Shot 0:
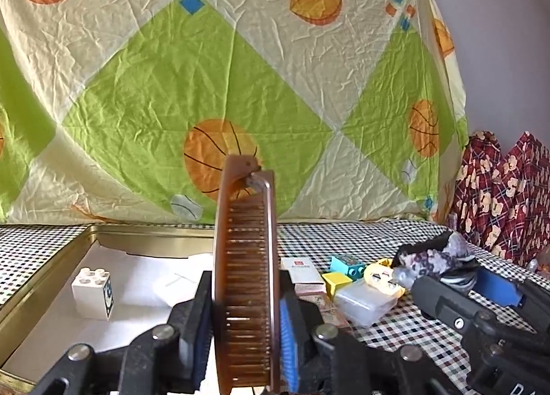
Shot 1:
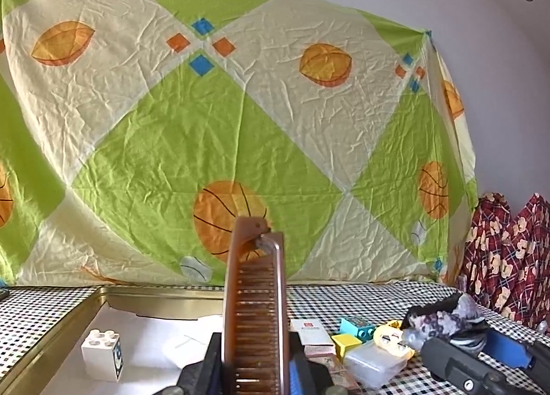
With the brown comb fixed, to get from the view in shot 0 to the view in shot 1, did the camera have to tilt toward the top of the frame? yes
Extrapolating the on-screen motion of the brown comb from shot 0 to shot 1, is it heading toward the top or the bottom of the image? the bottom
